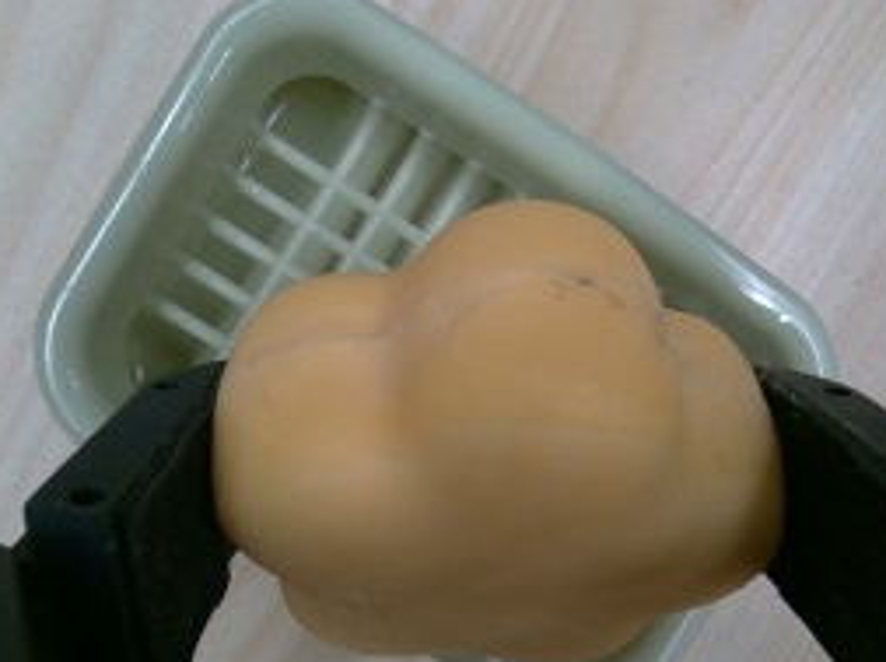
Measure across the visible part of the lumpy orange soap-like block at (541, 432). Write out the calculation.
True size ≈ 6.2 cm
Endpoints: (246, 552), (736, 354)
Size in pixels = √((736 - 246)² + (552 - 354)²) = 528 px
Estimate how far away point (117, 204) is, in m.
0.119
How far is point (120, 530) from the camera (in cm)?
6.8
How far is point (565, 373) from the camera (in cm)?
6.9
